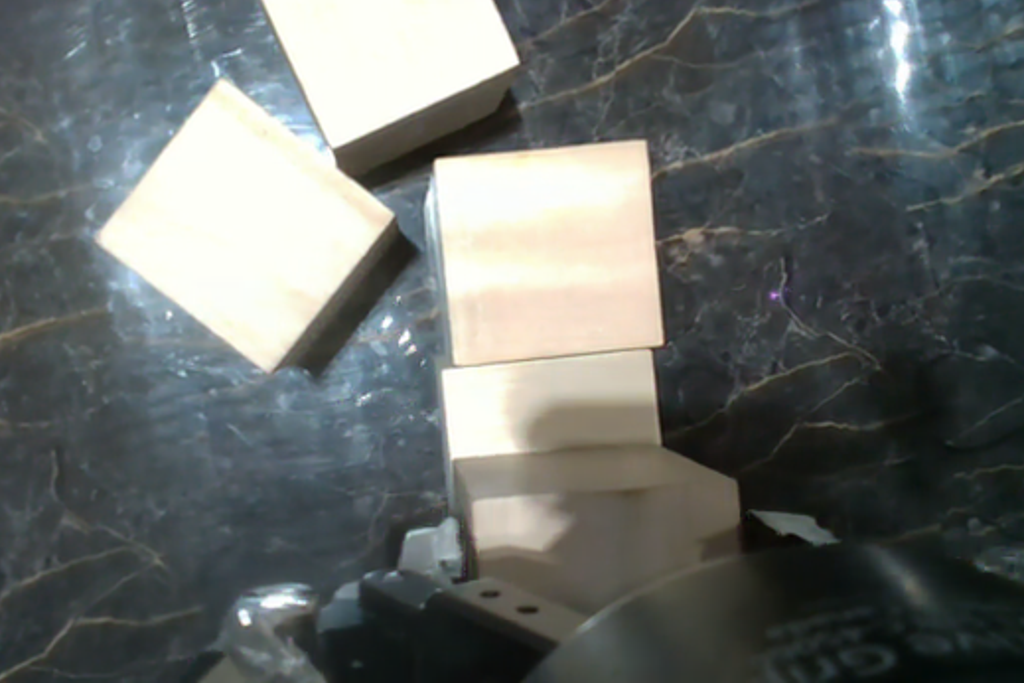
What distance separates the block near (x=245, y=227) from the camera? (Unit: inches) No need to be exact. 10
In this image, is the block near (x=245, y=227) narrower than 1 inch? no
